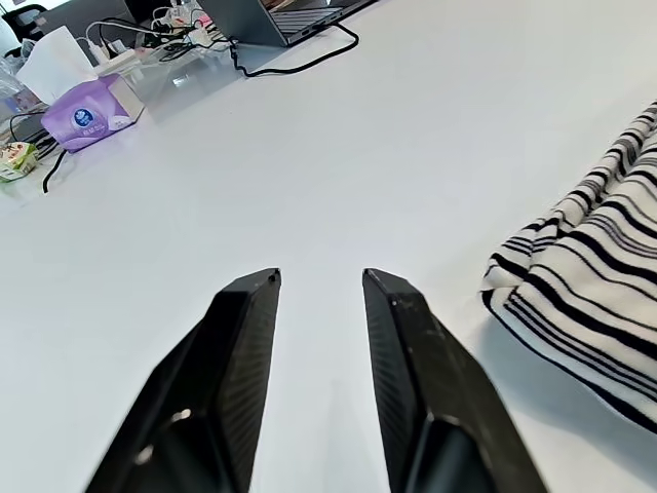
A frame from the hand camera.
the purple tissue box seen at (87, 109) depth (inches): 18
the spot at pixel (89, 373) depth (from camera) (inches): 7
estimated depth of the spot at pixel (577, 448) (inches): 4
